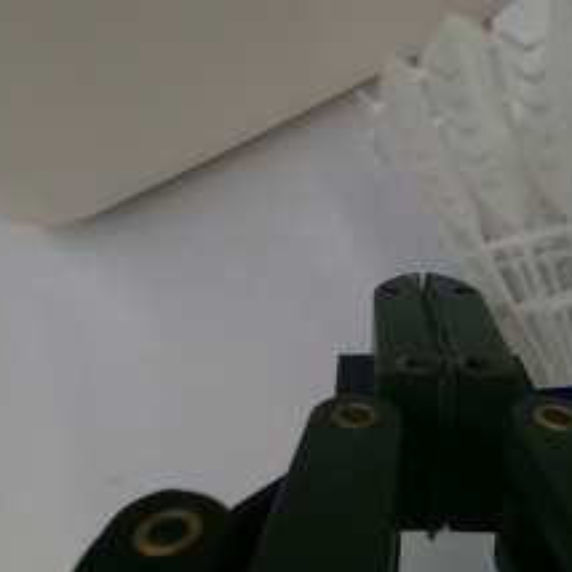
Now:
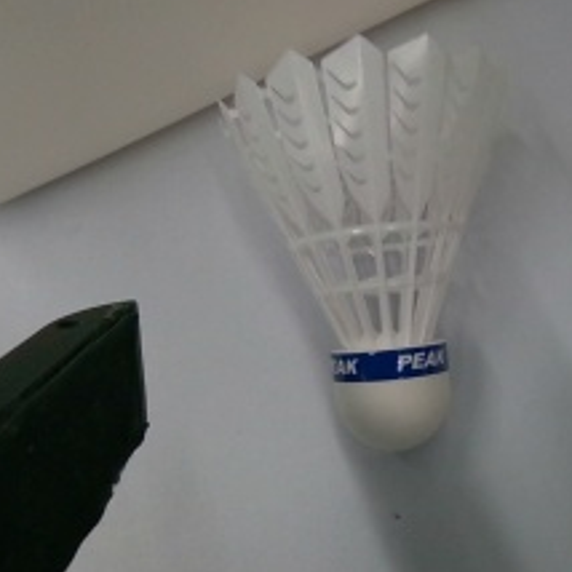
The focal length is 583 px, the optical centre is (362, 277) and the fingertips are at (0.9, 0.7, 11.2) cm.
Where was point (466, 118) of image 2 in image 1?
out of view
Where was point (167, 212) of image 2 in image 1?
[280, 225]
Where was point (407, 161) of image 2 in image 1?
out of view
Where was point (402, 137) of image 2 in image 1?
out of view
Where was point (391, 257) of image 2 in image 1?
out of view
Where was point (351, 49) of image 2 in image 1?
out of view
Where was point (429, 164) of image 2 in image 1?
out of view
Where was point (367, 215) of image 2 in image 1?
[559, 211]
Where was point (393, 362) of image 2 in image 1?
out of view
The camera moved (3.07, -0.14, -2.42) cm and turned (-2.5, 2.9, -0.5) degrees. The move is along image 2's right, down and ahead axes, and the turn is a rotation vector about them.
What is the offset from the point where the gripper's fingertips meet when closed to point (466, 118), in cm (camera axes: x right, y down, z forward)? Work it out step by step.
In image 1: out of view, so can't triangulate
Depth by eye ≈ 13.1 cm
Right of the camera = (x - centre x) × depth / focal length = (466 - 362) × 13.1 / 583 = 2.3 cm
Down from the camera = (y - centre y) × depth / focal length = (118 - 277) × 13.1 / 583 = -3.6 cm
From the fingertips = (right, down, depth) - fingertips = (2.3, -3.6, 13.1) - (0.9, 0.7, 11.2) = (1.4, -4.3, 1.9) cm
Between the fingers? no
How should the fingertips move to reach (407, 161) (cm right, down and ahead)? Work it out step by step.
In image 1: out of view, so can't triangulate
Depth by eye ≈ 12.5 cm
Right of the camera = (x - centre x) × depth / focal length = (407 - 362) × 12.5 / 583 = 1.0 cm
Down from the camera = (y - centre y) × depth / focal length = (161 - 277) × 12.5 / 583 = -2.5 cm
From the fingertips = (right, down, depth) - fingertips = (1.0, -2.5, 12.5) - (0.9, 0.7, 11.2) = (0.1, -3.2, 1.3) cm
Between the fingers? no
